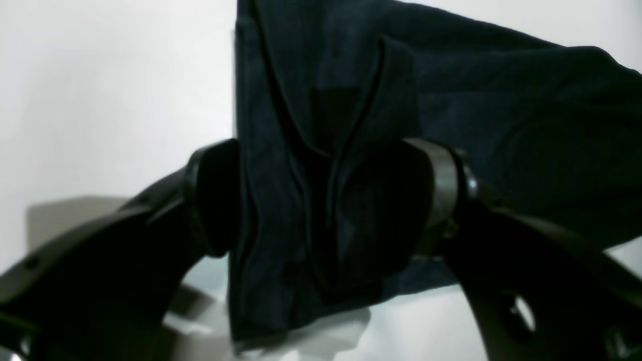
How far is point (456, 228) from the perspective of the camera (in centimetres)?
7.8

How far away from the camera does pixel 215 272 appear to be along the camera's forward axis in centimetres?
11.4

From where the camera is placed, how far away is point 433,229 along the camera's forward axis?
0.078 metres

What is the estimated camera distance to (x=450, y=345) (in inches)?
6.32

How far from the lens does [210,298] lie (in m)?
0.116

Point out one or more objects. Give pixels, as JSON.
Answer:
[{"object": "T-shirt", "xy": [351, 151]}]

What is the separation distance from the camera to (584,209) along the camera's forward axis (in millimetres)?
162

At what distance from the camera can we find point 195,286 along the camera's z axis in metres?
0.114

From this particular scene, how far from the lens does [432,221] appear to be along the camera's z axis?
7.7 cm
